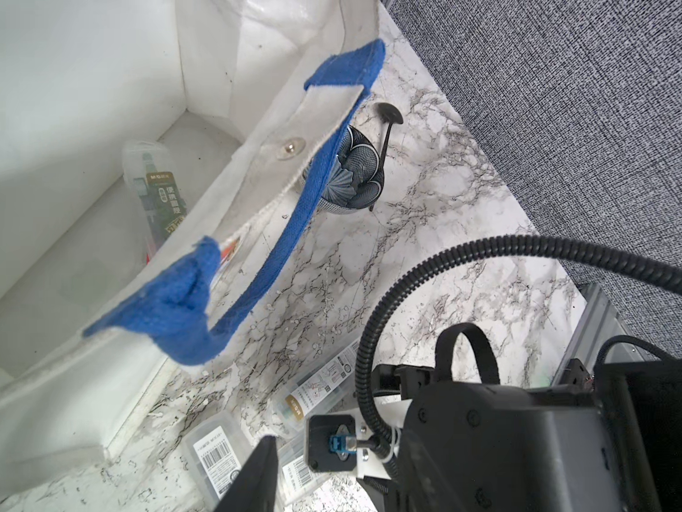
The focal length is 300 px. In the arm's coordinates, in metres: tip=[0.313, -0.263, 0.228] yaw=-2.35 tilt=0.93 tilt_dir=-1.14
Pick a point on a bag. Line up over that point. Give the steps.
Bag: at (27, 87)
Spot straight below the gripper: (233, 421)
Offset right in the image ≈ -0.169 m
Offset up in the image ≈ 0.198 m
Image right, in the arm's axes = (cos(yaw), sin(yaw)) = (cos(-2.35), sin(-2.35)) = (-0.703, -0.711)
Image up, in the arm's axes = (-sin(yaw), cos(yaw)) = (0.711, -0.703)
Move = offset right * image right + offset up * image up = -0.169 * (-0.703, -0.711) + 0.198 * (0.711, -0.703) = (0.260, -0.019) m
Goal = tip + move = (0.313, -0.263) + (0.260, -0.019) = (0.573, -0.282) m
Length of the move = sqrt(0.260^2 + (-0.019)^2) = 0.261 m
Lined up to begin with (within 0.02 m)? 0.261 >= 0.02, so no
